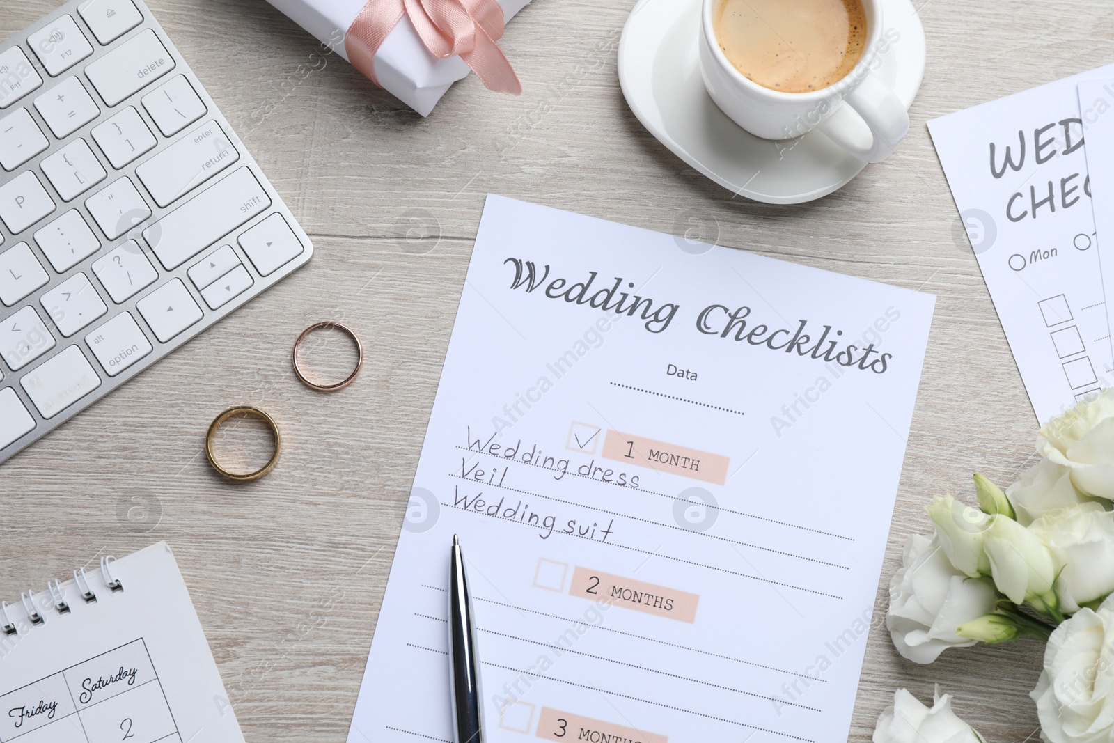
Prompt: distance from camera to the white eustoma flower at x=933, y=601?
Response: About 11.3 in.

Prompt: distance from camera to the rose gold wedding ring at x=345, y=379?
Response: About 12.4 in.

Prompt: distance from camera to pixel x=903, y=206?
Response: About 12.6 in.

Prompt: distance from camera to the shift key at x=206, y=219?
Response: About 12.2 in.

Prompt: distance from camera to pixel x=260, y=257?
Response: About 12.3 in.

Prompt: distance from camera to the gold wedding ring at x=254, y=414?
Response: About 12.3 in.

